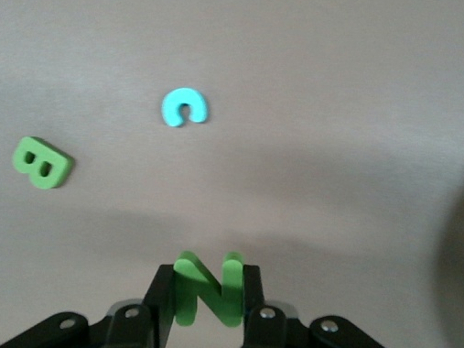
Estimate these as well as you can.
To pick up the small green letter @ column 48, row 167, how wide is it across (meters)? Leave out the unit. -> 0.034
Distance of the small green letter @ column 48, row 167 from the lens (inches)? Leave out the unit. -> 8.6
